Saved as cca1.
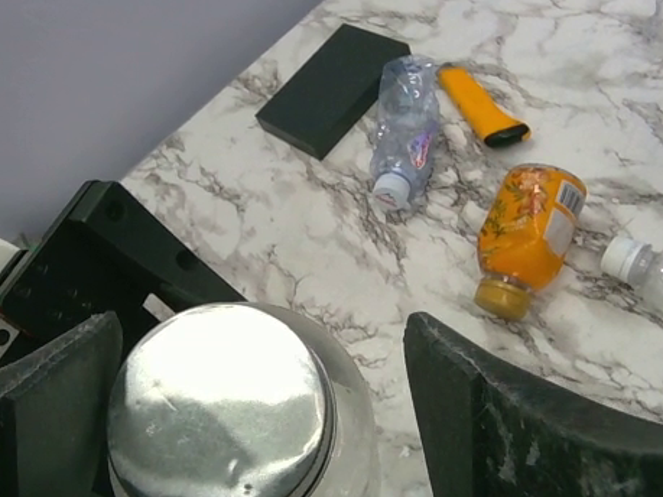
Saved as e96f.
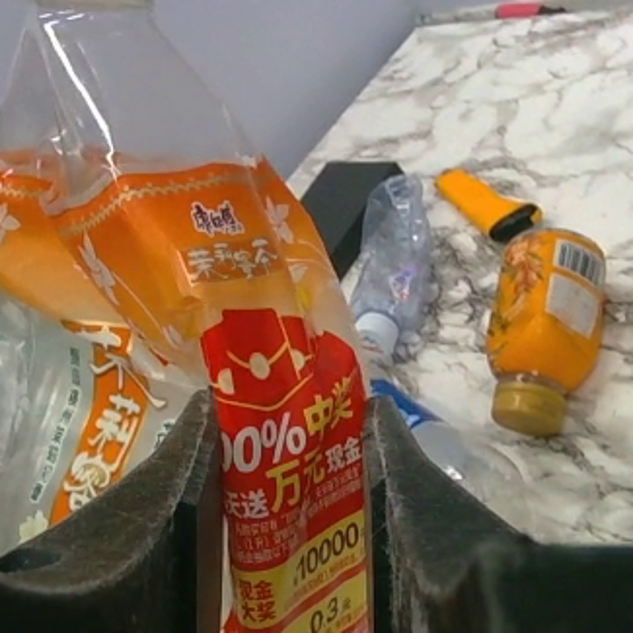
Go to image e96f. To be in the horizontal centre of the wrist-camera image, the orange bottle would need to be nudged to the left.
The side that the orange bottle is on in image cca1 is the right.
